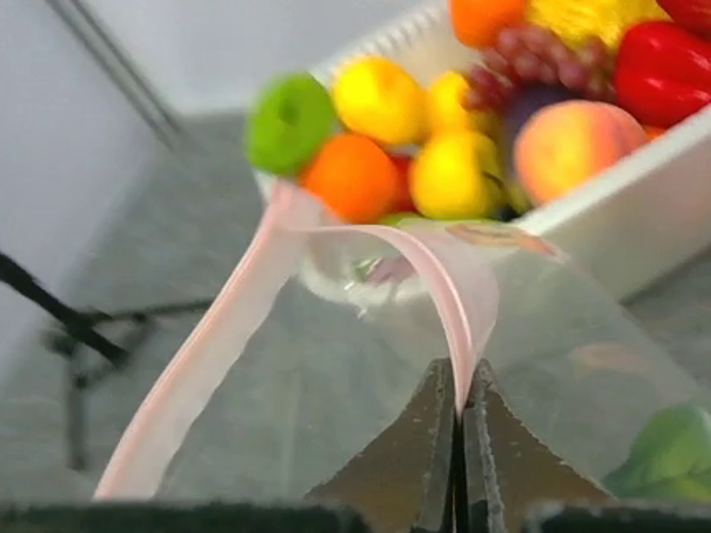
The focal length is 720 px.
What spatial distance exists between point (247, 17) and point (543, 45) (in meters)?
0.465

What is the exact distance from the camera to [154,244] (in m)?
0.820

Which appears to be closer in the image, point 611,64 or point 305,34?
point 611,64

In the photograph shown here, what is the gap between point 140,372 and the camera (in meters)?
0.687

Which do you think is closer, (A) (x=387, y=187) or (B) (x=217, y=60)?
(A) (x=387, y=187)

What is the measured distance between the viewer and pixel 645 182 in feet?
1.287

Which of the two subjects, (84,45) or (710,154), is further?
(84,45)

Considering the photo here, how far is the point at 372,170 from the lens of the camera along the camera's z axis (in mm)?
536

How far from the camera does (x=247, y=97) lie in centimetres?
96.7

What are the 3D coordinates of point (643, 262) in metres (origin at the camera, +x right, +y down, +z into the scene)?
(0.192, -0.003, 0.458)

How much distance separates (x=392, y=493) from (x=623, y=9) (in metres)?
0.483

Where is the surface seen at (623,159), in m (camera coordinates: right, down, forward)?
(0.155, -0.062, 0.400)

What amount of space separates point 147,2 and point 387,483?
3.017 ft

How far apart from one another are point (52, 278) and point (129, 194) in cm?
14.0

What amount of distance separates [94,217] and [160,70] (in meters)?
0.208

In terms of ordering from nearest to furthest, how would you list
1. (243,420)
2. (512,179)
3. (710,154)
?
(243,420) < (710,154) < (512,179)

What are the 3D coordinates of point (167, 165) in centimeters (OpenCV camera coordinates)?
(-22.1, -12.1, 91.8)

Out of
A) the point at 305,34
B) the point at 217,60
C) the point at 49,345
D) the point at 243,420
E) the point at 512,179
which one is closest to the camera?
the point at 243,420

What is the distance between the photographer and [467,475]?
8.9 cm

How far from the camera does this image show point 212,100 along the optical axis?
99.7cm

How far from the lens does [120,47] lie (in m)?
0.981

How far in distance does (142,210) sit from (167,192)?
0.114 ft

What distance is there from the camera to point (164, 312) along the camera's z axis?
2.368 ft
